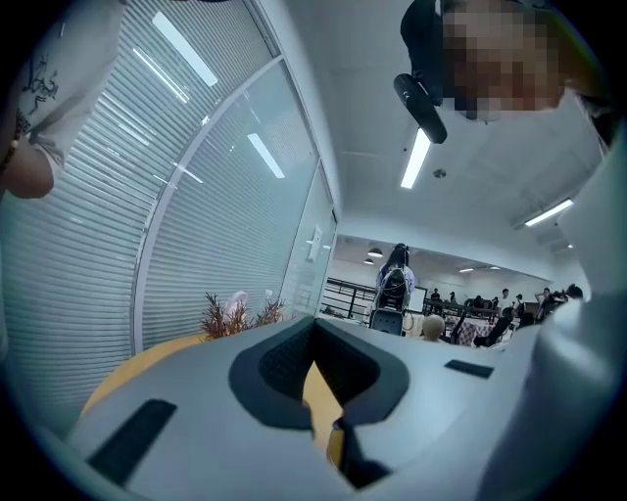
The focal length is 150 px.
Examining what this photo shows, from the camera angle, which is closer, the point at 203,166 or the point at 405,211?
the point at 203,166

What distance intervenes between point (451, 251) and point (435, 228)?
690mm

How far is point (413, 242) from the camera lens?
3057 mm

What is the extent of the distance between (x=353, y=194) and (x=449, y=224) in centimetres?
264.4

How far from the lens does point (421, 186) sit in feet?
9.672

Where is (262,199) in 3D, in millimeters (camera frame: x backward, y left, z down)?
(-851, 316, -301)

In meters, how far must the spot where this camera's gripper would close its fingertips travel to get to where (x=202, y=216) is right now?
0.650

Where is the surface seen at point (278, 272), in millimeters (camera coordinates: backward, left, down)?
(-1217, 296, 206)

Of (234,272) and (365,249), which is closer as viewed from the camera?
(234,272)

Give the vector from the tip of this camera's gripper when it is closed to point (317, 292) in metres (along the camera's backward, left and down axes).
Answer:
(-2.726, -0.071, 0.814)

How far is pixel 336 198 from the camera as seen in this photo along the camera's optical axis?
266.4cm

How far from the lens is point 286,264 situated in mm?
1324

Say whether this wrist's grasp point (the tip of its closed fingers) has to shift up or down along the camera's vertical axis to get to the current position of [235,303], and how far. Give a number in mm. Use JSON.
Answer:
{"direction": "down", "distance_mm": 160}

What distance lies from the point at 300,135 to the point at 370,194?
2996 mm

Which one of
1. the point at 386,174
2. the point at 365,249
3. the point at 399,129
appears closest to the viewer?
the point at 399,129

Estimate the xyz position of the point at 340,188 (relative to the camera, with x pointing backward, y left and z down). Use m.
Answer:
(-2.831, -0.534, -1.208)

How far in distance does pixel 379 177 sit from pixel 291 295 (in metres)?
3.169

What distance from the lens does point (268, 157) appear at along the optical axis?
809 mm

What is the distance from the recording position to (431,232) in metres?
3.033

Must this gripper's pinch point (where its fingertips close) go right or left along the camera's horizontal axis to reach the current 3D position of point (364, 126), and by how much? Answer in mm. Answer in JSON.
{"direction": "right", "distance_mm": 863}

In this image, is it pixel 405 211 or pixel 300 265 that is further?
pixel 405 211

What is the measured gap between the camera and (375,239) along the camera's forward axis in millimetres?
3250

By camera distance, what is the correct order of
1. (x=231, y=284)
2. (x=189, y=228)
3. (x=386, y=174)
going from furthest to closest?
(x=386, y=174), (x=231, y=284), (x=189, y=228)

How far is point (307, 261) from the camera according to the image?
1.860 metres

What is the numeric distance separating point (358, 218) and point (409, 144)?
76.12 inches

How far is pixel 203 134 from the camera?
16.14 inches

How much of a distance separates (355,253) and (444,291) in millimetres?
3762
